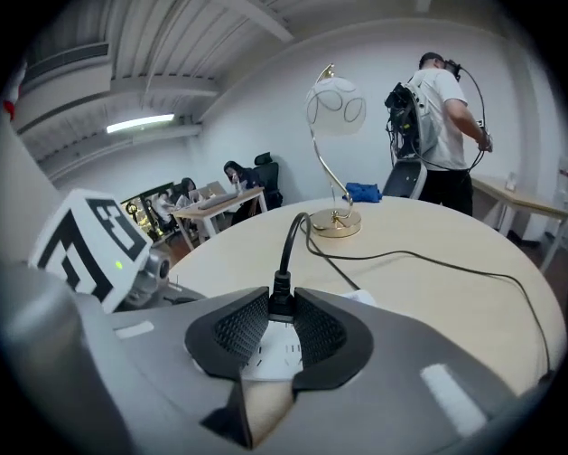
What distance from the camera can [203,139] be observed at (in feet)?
8.238

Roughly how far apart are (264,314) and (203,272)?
0.278 m

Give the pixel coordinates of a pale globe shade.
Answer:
[337, 101]

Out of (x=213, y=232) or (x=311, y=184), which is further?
(x=311, y=184)

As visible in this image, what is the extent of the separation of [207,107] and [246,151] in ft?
5.139

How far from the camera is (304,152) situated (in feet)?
5.090

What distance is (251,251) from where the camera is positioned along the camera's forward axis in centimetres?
35.1

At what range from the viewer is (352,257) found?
0.840ft

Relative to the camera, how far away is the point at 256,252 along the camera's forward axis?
0.342 m

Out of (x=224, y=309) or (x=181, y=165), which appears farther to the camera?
(x=181, y=165)

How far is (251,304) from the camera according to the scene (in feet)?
0.269

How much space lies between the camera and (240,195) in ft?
3.914

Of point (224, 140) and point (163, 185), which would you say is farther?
point (163, 185)

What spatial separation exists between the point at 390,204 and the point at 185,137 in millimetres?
4304

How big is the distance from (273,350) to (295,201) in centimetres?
187.5

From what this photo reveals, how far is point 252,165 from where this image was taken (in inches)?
81.65

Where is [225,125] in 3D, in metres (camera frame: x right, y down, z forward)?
(-1.070, -1.854, 2.015)

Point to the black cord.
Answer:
(286, 251)

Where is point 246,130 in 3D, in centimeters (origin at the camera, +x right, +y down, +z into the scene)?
(-60.3, -153.2, 184.8)
